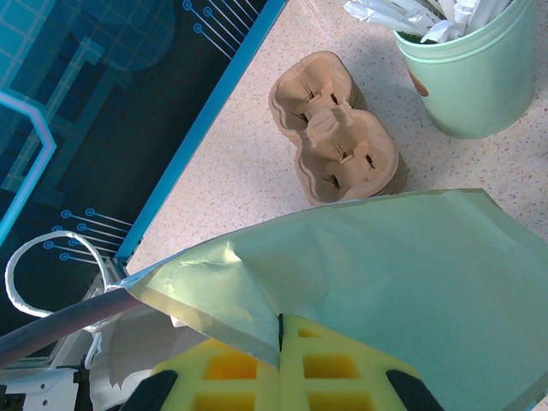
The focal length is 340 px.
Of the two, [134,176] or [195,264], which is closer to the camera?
[195,264]

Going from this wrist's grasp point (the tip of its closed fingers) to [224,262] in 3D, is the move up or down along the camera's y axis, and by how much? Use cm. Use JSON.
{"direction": "up", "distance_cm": 1.9}

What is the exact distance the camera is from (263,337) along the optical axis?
0.250 ft

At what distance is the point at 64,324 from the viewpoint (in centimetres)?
9.2

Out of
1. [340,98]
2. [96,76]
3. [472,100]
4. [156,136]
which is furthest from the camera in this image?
[156,136]

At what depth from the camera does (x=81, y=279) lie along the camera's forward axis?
74.1cm

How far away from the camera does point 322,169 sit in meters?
0.400

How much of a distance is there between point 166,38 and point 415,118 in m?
0.481

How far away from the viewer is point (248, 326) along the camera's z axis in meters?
0.078

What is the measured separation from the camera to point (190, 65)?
678 mm

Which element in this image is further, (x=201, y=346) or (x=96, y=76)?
(x=96, y=76)

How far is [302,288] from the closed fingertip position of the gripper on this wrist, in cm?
1.8

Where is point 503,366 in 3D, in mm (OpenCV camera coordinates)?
(80, 55, 115)

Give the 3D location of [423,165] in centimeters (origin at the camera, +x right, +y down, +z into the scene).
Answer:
(17.7, -5.2, 39.8)

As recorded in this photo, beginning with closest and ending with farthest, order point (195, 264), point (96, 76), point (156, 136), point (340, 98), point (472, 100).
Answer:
point (195, 264), point (472, 100), point (340, 98), point (96, 76), point (156, 136)

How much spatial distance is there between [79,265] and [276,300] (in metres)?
0.759

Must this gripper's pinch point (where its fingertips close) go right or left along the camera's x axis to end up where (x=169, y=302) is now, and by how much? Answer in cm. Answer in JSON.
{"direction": "left", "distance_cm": 2.8}

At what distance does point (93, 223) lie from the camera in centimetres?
70.1

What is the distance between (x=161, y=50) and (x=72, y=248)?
44.2 centimetres

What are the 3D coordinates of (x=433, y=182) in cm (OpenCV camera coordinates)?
(18.3, -3.0, 38.5)

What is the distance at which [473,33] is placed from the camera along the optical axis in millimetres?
246

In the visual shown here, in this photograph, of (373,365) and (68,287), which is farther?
(68,287)

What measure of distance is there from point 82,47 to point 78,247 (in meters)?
0.394

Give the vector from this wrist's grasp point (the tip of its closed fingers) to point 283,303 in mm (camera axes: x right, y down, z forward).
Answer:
(1, -6, 7)

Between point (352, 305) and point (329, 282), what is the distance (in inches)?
0.41

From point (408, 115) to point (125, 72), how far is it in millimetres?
497

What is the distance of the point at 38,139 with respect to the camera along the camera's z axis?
57.2 cm
